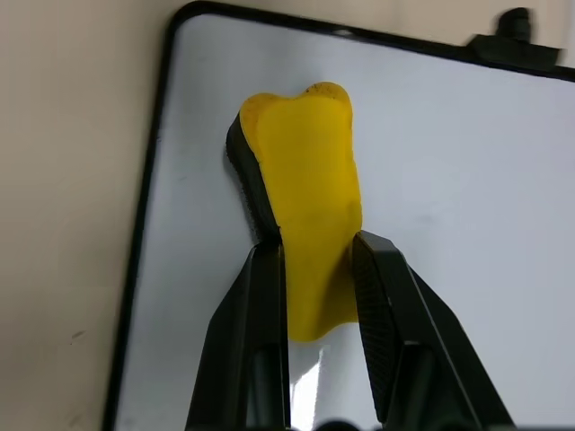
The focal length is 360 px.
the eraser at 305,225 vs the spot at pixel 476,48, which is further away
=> the spot at pixel 476,48
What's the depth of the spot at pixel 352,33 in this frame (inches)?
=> Depth: 4.3 in.
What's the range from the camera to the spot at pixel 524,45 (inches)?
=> It's 4.7 in away.
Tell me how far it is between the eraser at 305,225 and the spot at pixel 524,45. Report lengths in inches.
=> approx 3.9 in
